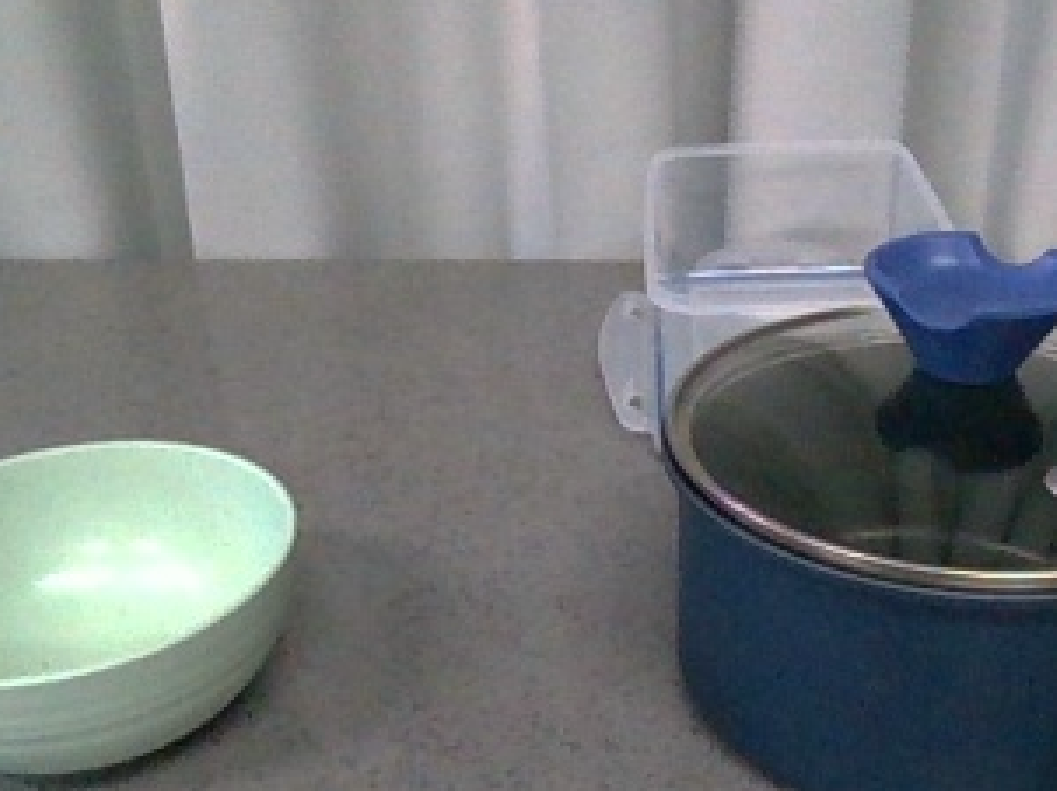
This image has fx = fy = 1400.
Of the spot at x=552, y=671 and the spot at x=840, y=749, the spot at x=840, y=749 is higher.
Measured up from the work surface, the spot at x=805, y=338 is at 92 mm.
